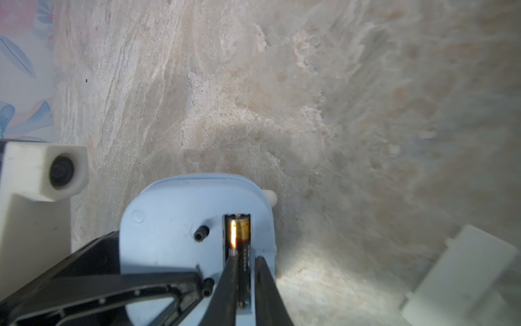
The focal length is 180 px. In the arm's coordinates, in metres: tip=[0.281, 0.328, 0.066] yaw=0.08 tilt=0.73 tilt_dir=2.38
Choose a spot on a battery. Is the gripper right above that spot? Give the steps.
Battery: at (243, 254)
Where the gripper would land: (269, 251)
Offset right in the image ≈ -0.010 m
Offset up in the image ≈ 0.001 m
Image right, in the arm's axes = (cos(yaw), sin(yaw)) = (cos(0.08), sin(0.08)) = (0.997, 0.080)
Image up, in the arm's axes = (-sin(yaw), cos(yaw)) = (-0.080, 0.997)
Move = offset right × image right + offset up × image up = -0.010 × (0.997, 0.080) + 0.001 × (-0.080, 0.997) = (-0.010, 0.000) m
Goal = tip + move = (0.281, 0.328) + (-0.010, 0.000) = (0.271, 0.328) m
Distance to move = √((-0.010)² + 0.000²) = 0.010 m
Lined up (within 0.02 m)? 0.010 < 0.02, so yes
